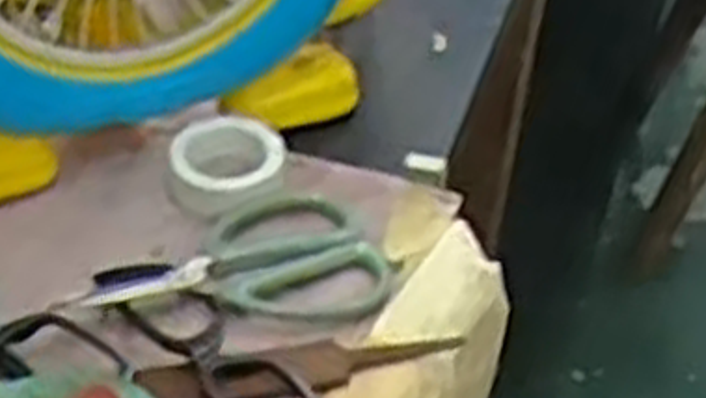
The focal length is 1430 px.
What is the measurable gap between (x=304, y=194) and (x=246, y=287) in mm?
75

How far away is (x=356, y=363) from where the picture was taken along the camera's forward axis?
1.954 ft

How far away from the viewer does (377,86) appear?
80.5cm

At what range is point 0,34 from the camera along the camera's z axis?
2.006 ft

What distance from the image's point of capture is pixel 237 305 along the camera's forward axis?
61.6 cm

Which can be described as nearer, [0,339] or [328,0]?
[0,339]

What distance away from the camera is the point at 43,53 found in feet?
2.052

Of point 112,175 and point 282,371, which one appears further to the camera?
point 112,175

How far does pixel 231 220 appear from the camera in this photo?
65.3 cm

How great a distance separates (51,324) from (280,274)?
0.104 m

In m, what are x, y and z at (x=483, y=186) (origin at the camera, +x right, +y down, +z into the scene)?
(0.118, -0.011, 1.316)

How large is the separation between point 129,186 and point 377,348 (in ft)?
0.529

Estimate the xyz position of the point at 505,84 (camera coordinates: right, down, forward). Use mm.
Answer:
(123, -92, 1180)

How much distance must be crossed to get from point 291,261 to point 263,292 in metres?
0.022

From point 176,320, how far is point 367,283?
3.48 inches

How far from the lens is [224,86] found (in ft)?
2.352

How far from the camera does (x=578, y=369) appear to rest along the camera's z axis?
5.455 feet

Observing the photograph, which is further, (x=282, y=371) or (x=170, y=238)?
(x=170, y=238)

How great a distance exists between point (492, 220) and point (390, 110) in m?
0.564

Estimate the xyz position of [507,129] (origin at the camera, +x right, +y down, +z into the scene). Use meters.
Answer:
(0.130, -0.059, 1.232)

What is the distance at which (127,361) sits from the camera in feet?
1.933
